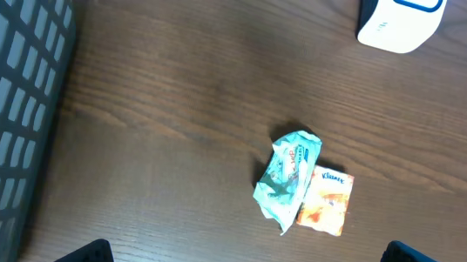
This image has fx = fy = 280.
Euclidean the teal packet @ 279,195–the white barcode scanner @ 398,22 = 27 centimeters
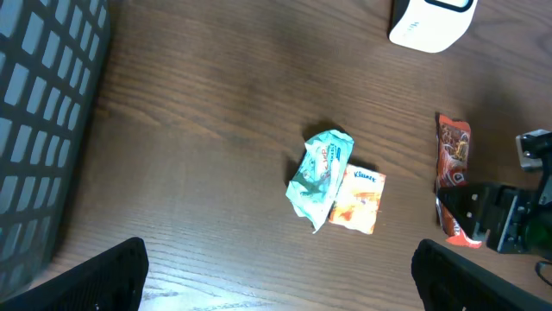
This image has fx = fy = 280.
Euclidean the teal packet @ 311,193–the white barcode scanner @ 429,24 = 27 centimeters
